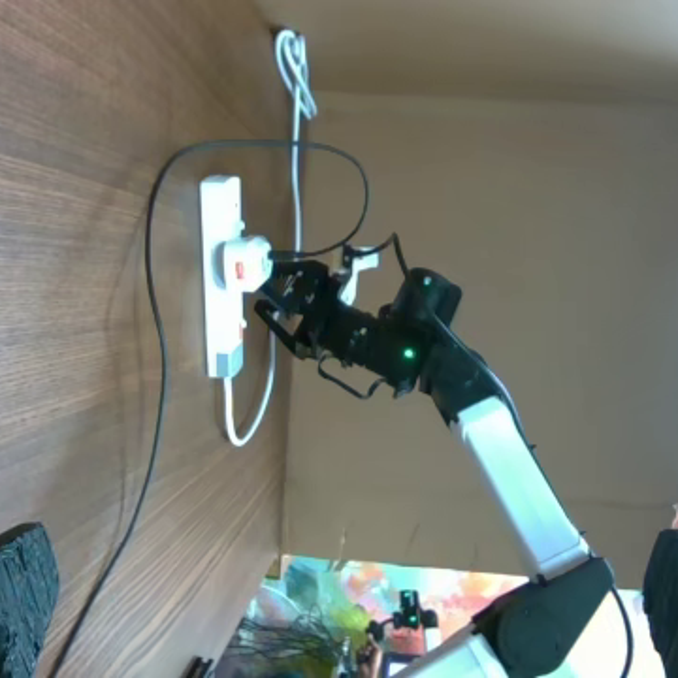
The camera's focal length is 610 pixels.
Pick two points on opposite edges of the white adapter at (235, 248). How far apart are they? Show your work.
True size ~ 20.2 cm
Edge pixels: (234, 177), (239, 369)
Size in pixels = sqrt((239 - 234)**2 + (369 - 177)**2) = 192 px
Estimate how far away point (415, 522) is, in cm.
104.6
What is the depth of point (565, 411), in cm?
99.0
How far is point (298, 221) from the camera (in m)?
0.942
